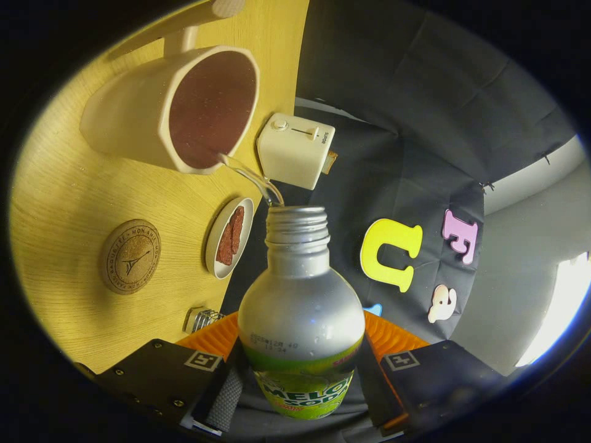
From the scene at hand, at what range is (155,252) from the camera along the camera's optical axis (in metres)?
0.19

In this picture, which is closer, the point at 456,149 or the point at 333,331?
the point at 333,331

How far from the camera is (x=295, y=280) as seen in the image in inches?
3.33

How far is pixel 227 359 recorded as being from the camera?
6.8cm

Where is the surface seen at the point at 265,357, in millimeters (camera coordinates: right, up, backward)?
(-14, -73, -74)

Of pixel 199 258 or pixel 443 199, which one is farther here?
pixel 443 199

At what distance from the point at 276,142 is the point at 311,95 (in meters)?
0.71

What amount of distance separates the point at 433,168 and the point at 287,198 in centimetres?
82.4

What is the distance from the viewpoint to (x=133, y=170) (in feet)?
0.42

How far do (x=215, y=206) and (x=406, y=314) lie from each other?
34.88 inches

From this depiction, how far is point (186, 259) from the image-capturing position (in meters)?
0.28

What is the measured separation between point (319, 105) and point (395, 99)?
1.296ft

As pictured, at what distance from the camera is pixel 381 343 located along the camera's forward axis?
7.9 centimetres

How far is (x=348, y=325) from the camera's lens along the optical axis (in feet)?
0.26

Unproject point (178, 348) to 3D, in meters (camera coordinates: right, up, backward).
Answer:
(-0.054, -0.066, -0.062)

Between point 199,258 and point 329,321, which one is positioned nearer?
point 329,321

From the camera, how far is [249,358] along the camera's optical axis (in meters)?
0.08

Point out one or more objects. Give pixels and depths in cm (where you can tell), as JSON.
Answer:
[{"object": "green label", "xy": [305, 396]}, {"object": "printed tower emblem", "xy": [130, 257], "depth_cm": 14.7}, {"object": "pale wooden tabletop", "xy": [66, 203]}]
